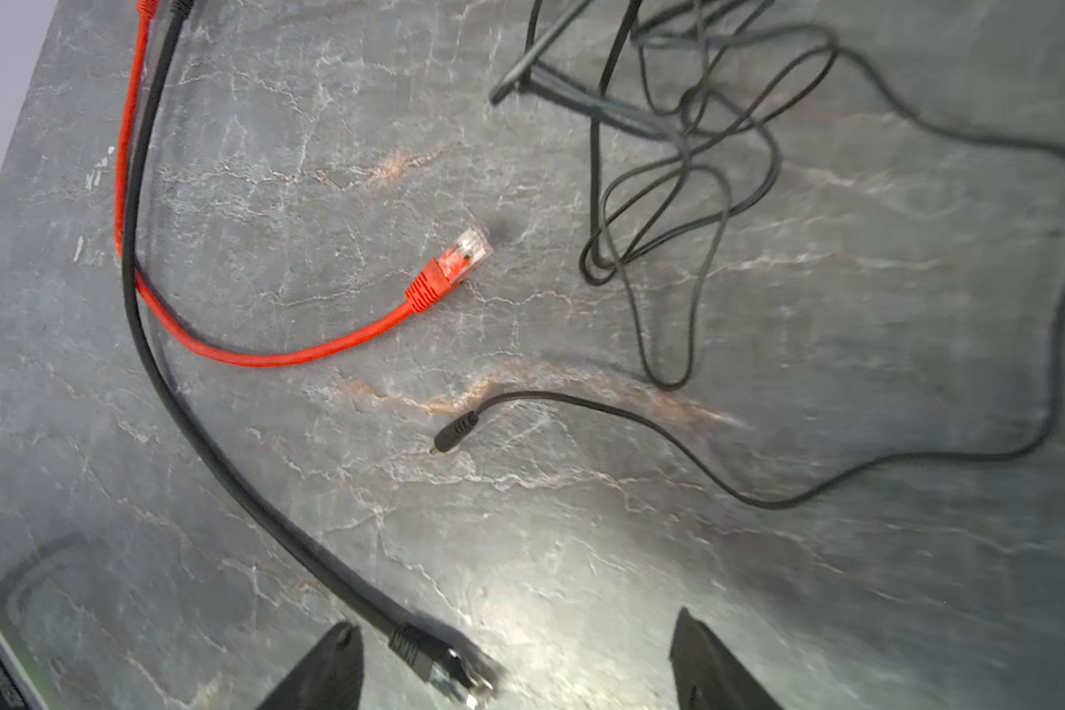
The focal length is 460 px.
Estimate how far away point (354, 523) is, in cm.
20.7
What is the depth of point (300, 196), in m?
0.244
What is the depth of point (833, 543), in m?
0.137
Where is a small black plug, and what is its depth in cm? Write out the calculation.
Location: (453, 433)
Opposite edges: (435, 451), (475, 411)
Apparent size = sqrt((475 - 435)**2 + (451 - 411)**2) = 57 px
Physical size ~ 2.3 cm
Depth = focal length * physical size / apparent size = 460 * 2.3 / 57 = 18.6 cm
